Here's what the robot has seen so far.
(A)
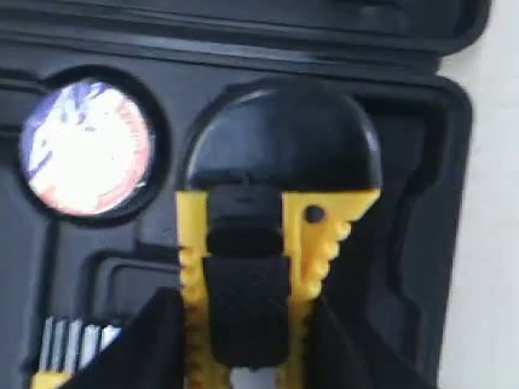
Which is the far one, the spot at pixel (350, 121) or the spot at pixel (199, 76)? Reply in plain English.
Comparing how far the spot at pixel (350, 121) and the spot at pixel (199, 76) are from the camera, the farther is the spot at pixel (199, 76).
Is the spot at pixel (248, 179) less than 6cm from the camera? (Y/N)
N
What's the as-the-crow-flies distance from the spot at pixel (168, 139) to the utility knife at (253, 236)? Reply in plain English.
The estimated distance from the utility knife at (253, 236) to the spot at pixel (168, 139) is 13.1cm.
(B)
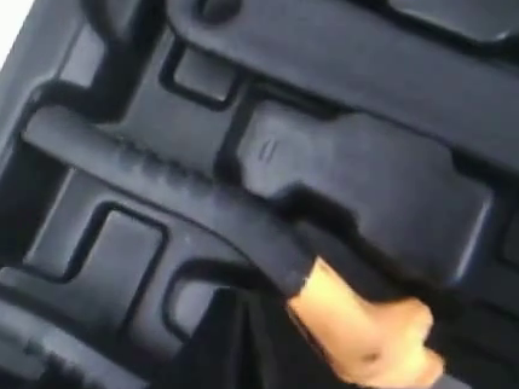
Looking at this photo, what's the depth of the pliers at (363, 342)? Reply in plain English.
The range from the camera to the pliers at (363, 342) is 11.2cm.
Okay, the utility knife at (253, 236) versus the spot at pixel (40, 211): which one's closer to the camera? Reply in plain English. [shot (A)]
Weighing the utility knife at (253, 236) against the spot at pixel (40, 211) for camera distance, the nearer is the utility knife at (253, 236).
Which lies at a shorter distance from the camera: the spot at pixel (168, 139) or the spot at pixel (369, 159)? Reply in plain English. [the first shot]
Between the spot at pixel (168, 139) and the spot at pixel (369, 159), the one more in the foreground is the spot at pixel (369, 159).
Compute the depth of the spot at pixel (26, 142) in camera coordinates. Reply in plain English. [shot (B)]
The spot at pixel (26, 142) sits 13.2cm from the camera.
